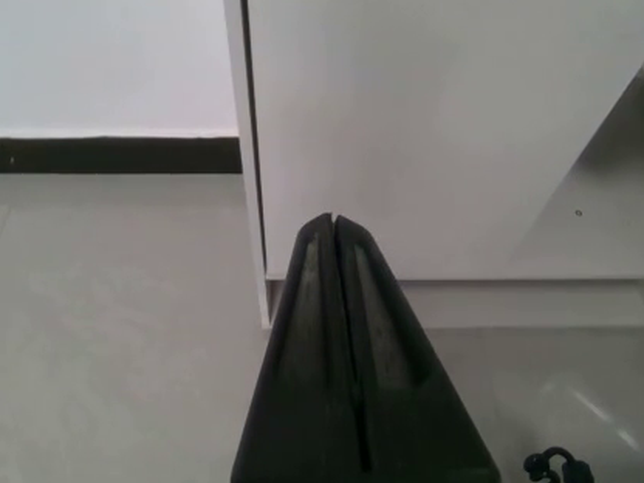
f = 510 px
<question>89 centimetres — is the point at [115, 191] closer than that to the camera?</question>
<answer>Yes.</answer>
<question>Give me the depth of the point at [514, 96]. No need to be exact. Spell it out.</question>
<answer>Twenty-nine centimetres.</answer>
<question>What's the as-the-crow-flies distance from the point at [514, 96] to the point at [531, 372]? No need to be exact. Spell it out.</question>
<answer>Thirty-three centimetres.</answer>
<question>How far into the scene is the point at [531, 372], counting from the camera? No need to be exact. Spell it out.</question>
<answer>Fifty-two centimetres.</answer>
